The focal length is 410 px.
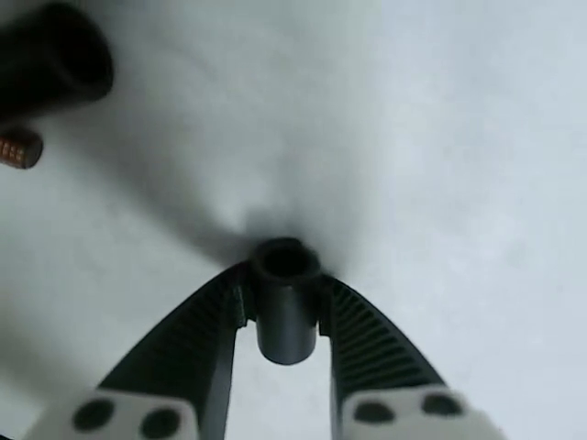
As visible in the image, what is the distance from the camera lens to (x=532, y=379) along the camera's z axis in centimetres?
12.9

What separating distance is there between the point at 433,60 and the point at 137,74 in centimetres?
5.7

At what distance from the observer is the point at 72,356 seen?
15.8cm

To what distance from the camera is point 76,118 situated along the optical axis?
0.300 ft

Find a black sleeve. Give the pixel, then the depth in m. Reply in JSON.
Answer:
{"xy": [286, 323], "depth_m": 0.113}

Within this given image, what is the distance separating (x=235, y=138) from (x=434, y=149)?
42mm

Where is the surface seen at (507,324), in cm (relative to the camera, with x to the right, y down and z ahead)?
(5.6, 2.9, 11.4)

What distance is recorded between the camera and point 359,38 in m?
0.073

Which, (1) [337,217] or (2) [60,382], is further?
(2) [60,382]

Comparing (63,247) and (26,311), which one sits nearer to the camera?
(63,247)

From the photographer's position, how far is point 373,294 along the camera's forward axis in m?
0.114

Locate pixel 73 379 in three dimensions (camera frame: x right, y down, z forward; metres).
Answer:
(-0.093, 0.065, 0.169)

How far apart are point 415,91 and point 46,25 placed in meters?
0.069

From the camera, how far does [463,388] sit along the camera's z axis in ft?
0.447

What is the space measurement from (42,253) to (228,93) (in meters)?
0.081

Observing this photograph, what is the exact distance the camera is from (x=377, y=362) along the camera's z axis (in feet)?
0.290

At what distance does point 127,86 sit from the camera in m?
0.085

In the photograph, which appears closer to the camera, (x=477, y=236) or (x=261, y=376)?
(x=477, y=236)
